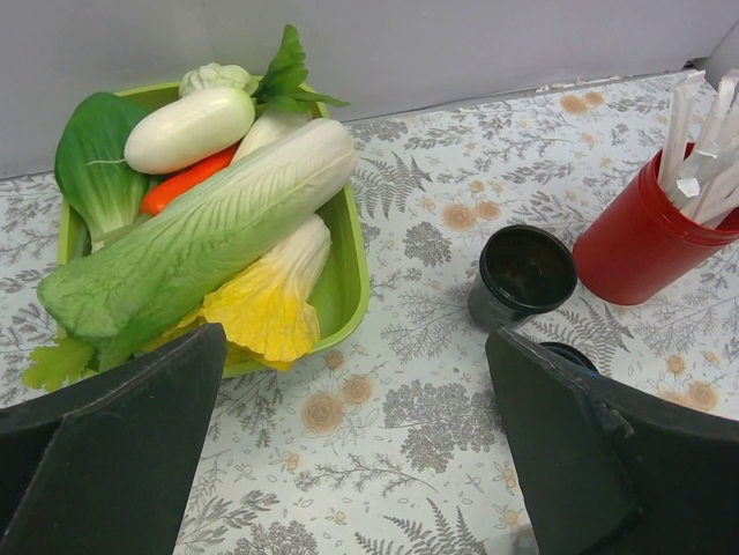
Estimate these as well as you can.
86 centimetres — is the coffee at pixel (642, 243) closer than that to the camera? yes
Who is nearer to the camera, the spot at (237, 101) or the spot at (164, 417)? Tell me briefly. The spot at (164, 417) is closer.
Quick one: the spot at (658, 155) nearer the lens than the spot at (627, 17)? yes
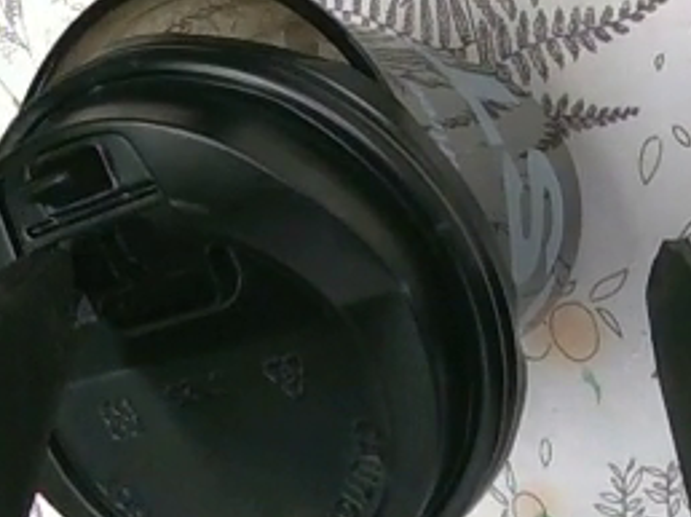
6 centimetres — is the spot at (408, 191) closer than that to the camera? no
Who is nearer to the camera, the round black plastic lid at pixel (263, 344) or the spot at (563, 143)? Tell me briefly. The round black plastic lid at pixel (263, 344) is closer.
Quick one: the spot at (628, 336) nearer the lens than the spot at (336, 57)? no
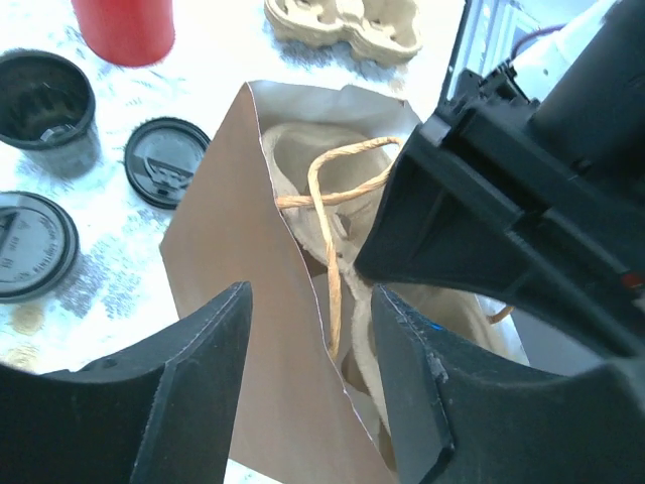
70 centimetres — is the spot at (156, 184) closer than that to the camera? yes
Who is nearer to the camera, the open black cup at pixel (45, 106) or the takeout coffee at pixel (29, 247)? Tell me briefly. The takeout coffee is closer.
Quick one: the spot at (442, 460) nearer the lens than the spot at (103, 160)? yes
